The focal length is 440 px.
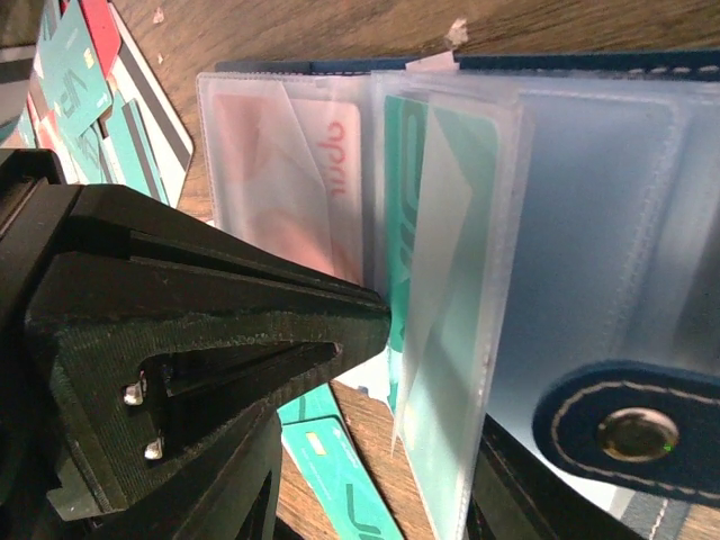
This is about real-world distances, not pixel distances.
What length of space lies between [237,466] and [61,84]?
1.033ft

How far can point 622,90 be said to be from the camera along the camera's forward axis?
0.07 meters

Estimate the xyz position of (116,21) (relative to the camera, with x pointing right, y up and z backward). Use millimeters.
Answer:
(-113, 116, -202)

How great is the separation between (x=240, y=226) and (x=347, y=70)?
2.65 inches

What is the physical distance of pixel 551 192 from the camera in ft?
0.24

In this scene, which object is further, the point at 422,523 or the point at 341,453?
the point at 341,453

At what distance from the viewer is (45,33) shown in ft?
0.90

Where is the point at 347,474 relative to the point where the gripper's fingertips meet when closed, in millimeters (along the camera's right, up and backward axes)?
(-6, -51, -88)

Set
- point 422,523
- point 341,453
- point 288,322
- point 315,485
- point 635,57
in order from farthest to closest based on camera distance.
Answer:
point 315,485 > point 341,453 > point 422,523 > point 288,322 > point 635,57

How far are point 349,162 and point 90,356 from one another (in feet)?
0.23

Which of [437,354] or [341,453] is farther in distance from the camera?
[341,453]

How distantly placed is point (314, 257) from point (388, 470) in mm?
87

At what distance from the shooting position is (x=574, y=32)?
0.08 m

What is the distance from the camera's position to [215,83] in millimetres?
149

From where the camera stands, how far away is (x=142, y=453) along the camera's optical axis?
98 millimetres

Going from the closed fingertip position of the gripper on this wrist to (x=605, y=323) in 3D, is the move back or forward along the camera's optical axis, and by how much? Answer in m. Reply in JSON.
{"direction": "back", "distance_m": 0.018}

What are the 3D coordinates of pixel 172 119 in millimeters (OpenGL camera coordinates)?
(-82, 66, -193)

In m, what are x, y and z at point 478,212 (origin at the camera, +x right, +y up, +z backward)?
(0.019, 0.009, -0.069)

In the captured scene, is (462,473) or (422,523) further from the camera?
(422,523)

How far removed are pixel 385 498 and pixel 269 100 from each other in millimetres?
151

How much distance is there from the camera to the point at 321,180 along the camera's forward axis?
0.12 meters

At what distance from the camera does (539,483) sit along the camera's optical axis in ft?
0.20

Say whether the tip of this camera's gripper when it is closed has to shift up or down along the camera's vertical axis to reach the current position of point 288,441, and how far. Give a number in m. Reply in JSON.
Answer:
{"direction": "down", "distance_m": 0.049}

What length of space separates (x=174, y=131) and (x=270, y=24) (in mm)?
86

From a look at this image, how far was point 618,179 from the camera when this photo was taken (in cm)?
6.8

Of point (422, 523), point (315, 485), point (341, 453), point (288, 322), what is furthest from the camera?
point (315, 485)

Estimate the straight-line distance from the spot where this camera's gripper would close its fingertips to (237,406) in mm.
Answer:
37
